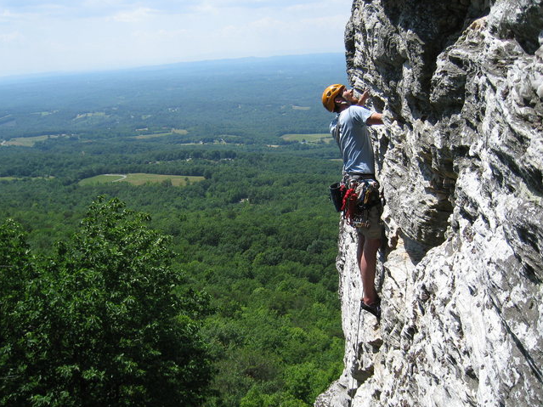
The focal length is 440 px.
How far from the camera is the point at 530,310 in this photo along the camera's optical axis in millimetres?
2776

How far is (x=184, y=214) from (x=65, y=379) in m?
55.1

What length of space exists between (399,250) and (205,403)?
414 inches

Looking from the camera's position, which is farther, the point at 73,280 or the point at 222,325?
the point at 222,325

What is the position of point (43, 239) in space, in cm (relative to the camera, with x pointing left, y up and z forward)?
(2235, -353, 4373)

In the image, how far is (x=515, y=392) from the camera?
9.23 feet

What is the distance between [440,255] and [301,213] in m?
63.7

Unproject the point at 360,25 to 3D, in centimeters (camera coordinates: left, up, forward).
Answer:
(-128, 256, 636)

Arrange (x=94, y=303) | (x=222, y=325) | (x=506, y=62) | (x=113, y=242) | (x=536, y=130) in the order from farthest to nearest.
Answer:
(x=222, y=325), (x=113, y=242), (x=94, y=303), (x=506, y=62), (x=536, y=130)

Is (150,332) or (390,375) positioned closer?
(390,375)

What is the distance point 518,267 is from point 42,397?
339 inches

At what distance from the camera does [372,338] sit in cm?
626

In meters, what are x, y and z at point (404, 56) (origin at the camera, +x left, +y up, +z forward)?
(-1.49, 1.64, 4.92)

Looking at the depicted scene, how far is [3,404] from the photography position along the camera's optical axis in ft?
28.2

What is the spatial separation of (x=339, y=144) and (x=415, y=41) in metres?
1.55

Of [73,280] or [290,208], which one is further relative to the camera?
[290,208]

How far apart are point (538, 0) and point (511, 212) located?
4.45ft

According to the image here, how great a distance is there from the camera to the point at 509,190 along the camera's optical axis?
314cm

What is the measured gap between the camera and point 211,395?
12527 millimetres

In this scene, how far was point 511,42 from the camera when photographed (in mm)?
3219

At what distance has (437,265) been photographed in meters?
4.31

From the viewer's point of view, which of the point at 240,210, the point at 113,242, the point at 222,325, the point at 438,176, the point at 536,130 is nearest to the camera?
the point at 536,130

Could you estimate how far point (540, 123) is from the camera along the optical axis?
2.74m
